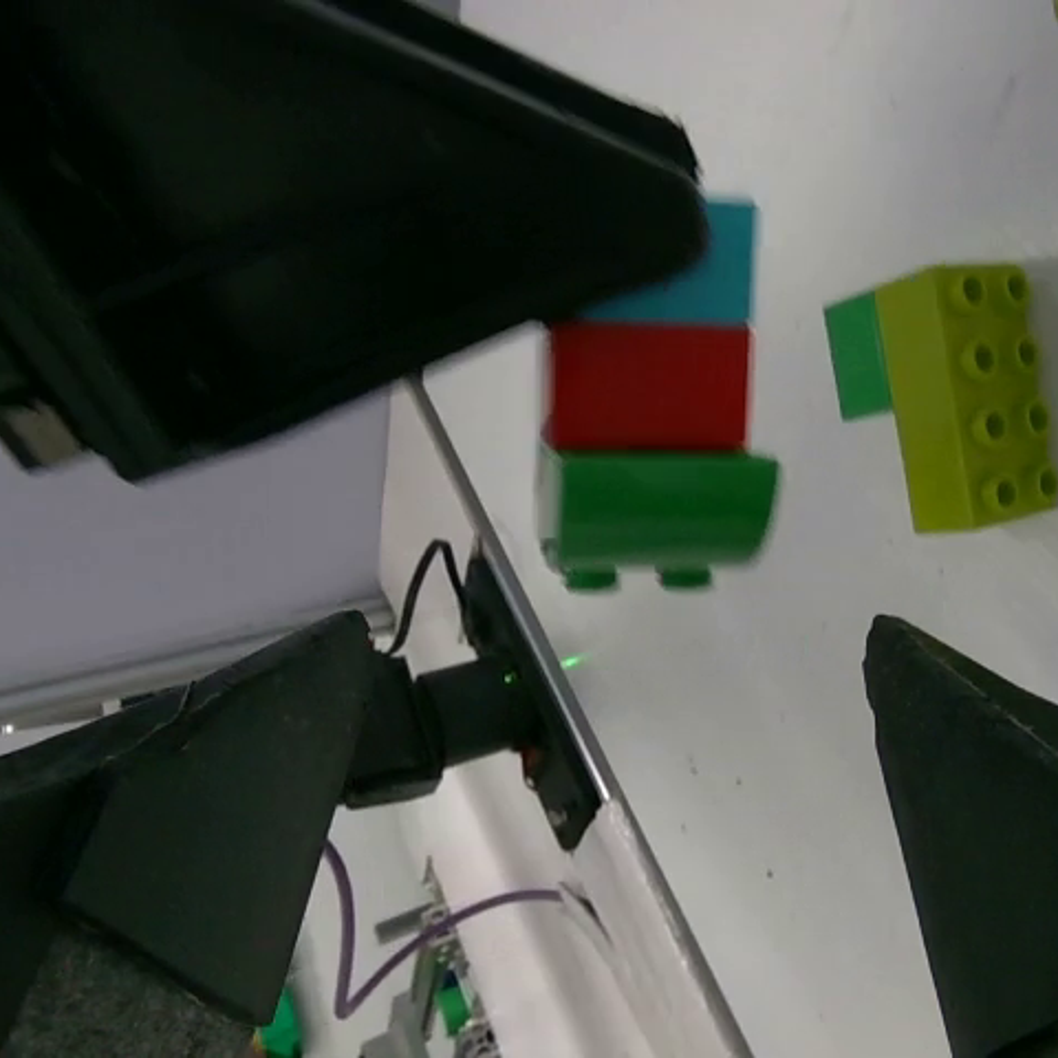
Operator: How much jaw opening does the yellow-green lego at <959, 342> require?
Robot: 3.4 cm.
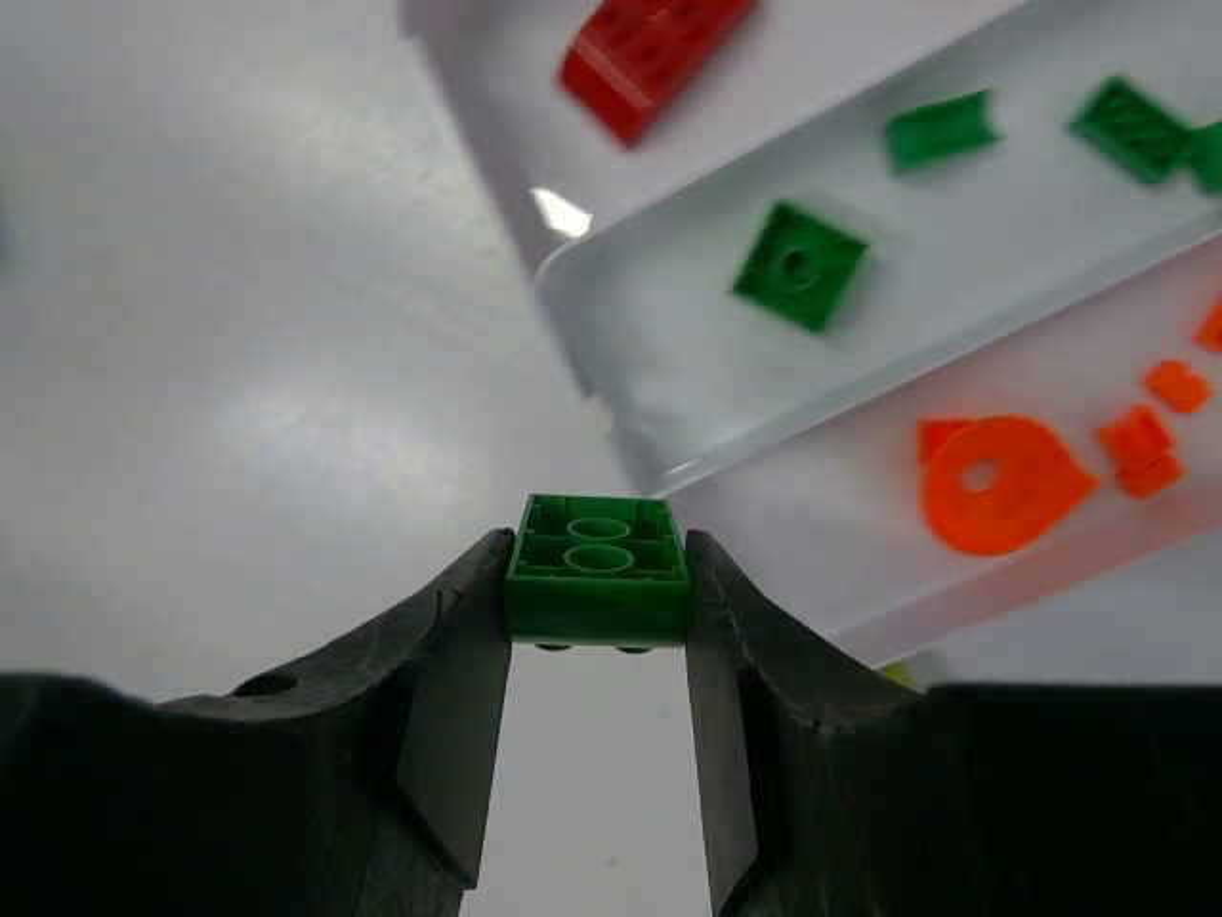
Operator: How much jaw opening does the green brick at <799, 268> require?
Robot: 3.0 cm.
